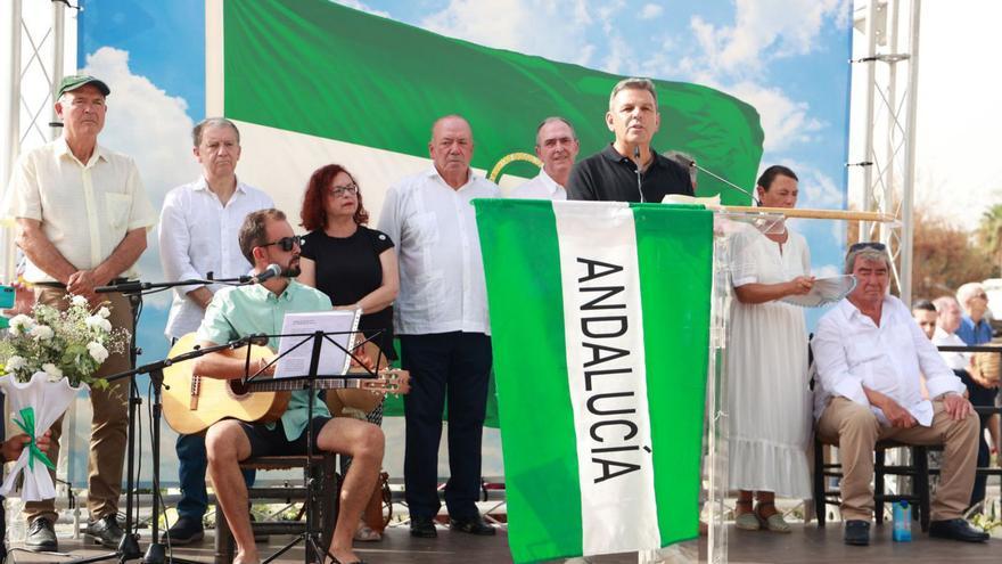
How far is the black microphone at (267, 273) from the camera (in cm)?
439.8
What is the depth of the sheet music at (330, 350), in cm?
440.6
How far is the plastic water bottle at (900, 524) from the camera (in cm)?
644.5
